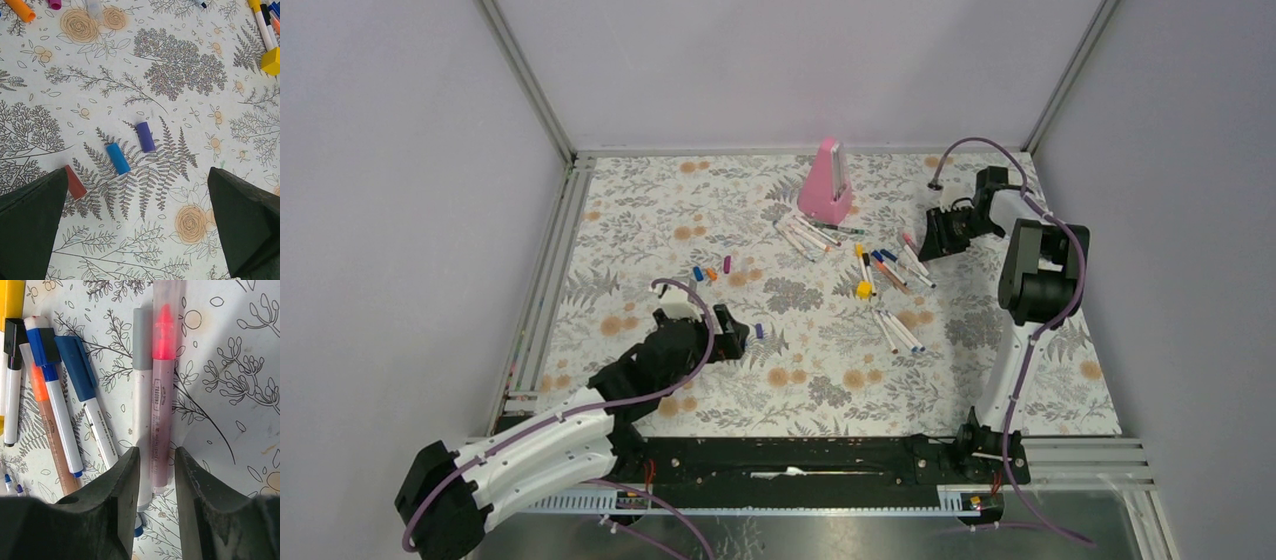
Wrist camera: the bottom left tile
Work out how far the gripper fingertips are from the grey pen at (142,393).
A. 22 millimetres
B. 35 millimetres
B
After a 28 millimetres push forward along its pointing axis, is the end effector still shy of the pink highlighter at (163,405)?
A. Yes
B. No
B
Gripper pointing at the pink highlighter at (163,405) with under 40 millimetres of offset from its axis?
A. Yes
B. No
A
